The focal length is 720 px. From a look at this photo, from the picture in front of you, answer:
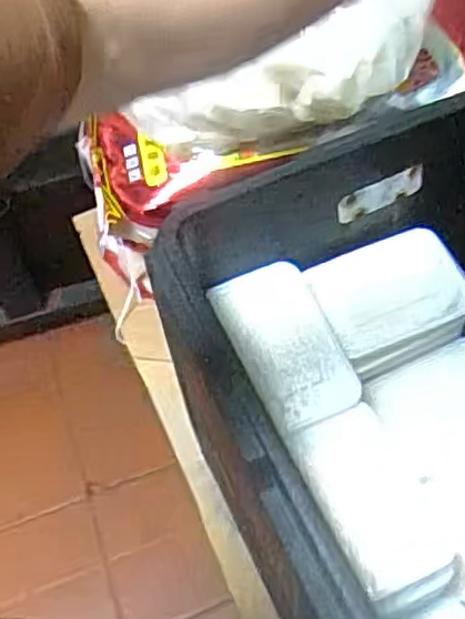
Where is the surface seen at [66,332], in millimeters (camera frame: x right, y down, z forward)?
(-395, 53, 1722)

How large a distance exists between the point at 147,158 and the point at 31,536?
3.104 ft

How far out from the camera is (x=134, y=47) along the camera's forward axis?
291 millimetres

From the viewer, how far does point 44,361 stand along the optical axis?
5.553 feet

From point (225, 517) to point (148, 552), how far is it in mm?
561

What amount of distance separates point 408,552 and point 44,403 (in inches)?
44.42

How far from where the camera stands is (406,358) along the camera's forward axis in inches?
29.81

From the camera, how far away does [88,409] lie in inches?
63.94

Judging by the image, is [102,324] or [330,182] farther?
[102,324]

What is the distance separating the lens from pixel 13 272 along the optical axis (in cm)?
168.1

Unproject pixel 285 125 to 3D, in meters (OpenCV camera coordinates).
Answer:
(0.059, -0.203, 0.782)

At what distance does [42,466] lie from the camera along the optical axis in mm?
1569

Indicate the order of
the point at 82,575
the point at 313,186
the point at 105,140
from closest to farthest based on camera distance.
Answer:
the point at 313,186, the point at 105,140, the point at 82,575

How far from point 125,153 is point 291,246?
277 mm

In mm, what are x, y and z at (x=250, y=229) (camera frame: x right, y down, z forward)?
(17, -79, 696)

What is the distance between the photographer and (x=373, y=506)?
681mm

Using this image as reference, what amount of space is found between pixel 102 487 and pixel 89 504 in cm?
4.2

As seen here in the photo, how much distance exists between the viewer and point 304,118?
30.20 inches

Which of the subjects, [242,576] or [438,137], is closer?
[438,137]

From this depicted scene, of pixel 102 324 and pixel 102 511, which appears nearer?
pixel 102 511

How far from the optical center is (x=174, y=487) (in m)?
1.501

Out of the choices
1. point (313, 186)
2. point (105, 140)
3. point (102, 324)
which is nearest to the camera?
point (313, 186)

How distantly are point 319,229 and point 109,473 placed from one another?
0.980 m
